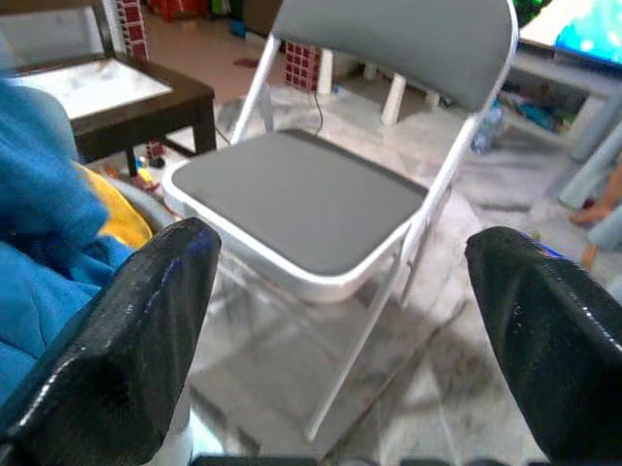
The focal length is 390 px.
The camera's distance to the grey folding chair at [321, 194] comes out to 694 mm.
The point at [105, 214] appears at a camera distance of 271 mm.
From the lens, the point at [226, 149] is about 777 mm away.
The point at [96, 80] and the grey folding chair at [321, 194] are 635 mm apart.
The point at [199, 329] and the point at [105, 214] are 213 mm apart.
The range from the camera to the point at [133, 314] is 62 mm.
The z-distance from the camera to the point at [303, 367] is 901 mm.
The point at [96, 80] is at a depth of 917 mm.
